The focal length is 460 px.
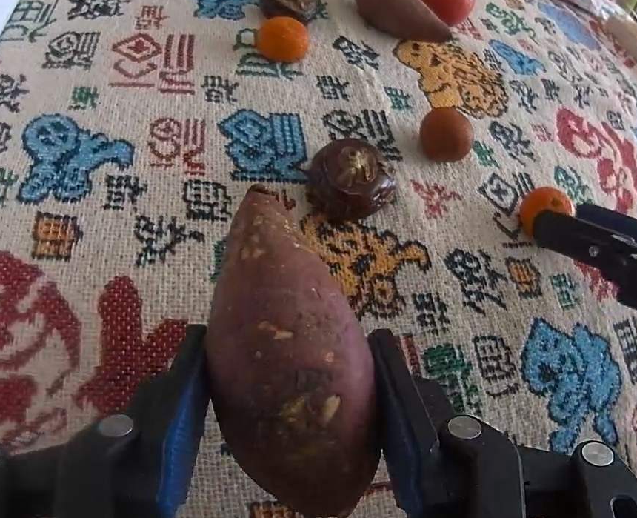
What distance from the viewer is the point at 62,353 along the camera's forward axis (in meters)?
0.151

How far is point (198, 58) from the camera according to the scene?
0.251 metres

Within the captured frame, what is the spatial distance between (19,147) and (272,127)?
0.134 metres

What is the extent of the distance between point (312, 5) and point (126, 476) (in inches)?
11.88

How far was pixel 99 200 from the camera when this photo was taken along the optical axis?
18.7 centimetres

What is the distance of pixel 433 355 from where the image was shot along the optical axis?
0.191 meters

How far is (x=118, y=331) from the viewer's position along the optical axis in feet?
0.532

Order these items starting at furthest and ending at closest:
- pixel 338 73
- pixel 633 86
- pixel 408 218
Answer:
1. pixel 633 86
2. pixel 338 73
3. pixel 408 218

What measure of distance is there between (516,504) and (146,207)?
0.594 feet

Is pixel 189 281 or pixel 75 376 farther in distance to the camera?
pixel 189 281

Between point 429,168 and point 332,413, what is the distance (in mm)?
190

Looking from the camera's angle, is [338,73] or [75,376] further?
[338,73]

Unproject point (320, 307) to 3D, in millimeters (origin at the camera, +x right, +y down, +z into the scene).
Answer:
(0, 11, 104)

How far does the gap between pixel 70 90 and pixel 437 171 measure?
212 millimetres

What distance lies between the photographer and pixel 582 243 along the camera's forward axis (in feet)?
0.619

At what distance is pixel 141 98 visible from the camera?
0.223m

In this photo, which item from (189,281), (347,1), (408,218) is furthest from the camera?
(347,1)

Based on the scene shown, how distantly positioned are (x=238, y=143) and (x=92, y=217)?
3.25 inches

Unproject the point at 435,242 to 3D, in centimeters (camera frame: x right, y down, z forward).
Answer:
(5.8, -0.8, 22.2)

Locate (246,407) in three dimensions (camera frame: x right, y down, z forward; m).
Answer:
(-0.015, 0.031, 0.091)

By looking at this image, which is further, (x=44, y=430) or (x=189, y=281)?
(x=189, y=281)

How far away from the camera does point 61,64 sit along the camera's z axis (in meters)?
0.221

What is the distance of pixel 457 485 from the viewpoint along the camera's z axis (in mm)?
71
